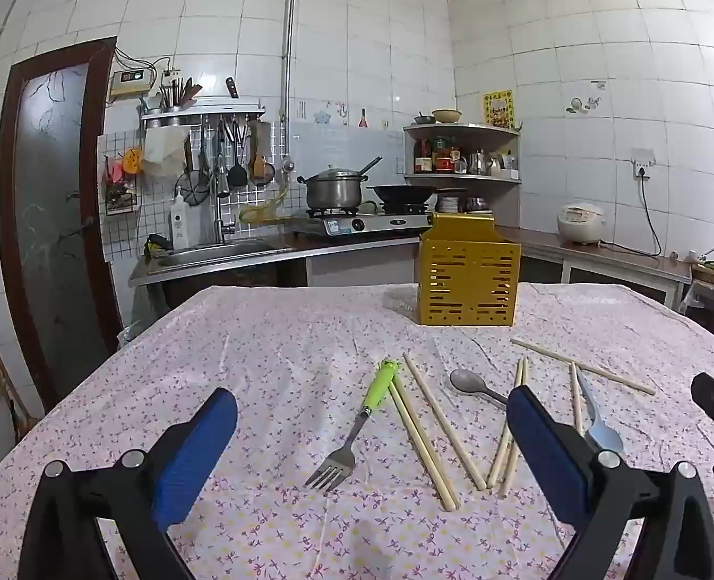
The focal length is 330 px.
Checking the pot seen at column 333, row 189 against the green-handled fork seen at column 357, row 428, the farther from the camera turns out to be the pot.
From the lens, point column 561, row 204 is about 163.4 centimetres away.
Of the two, the yellow slotted utensil holder seen at column 469, row 279 and the grey spoon seen at column 471, row 384, the farther is the yellow slotted utensil holder.
Going straight from the green-handled fork seen at column 357, row 428 to the pot seen at column 333, row 189 covers 120.4 centimetres.
As the crow flies, the light blue spoon seen at column 601, row 423 to the grey spoon seen at column 471, row 384 is 14.9 centimetres.
Between point column 334, row 541 and the light blue spoon seen at column 601, row 423, the nearer to the camera turns out to be point column 334, row 541.
The camera sees point column 440, row 332 at a depth of 46.0 centimetres.
Measured in 3D, the distance from the yellow slotted utensil holder seen at column 469, row 279 to point column 541, row 51 is 204.9 centimetres.
